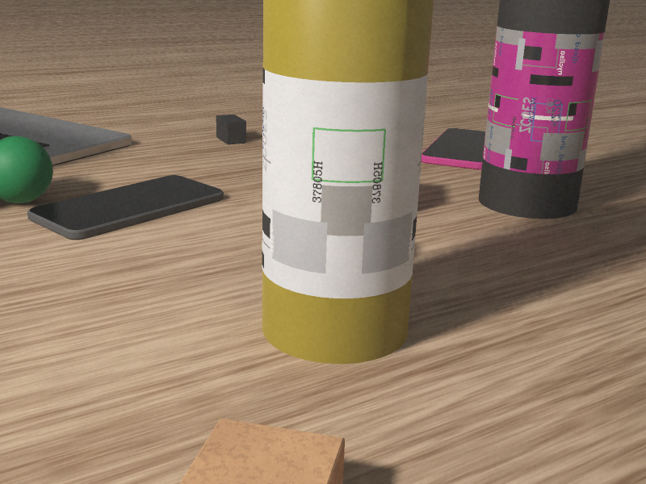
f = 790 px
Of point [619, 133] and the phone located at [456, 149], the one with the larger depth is point [619, 133].
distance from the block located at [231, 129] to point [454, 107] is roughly 38.6 centimeters
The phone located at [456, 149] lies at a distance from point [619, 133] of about 27.2 centimeters.
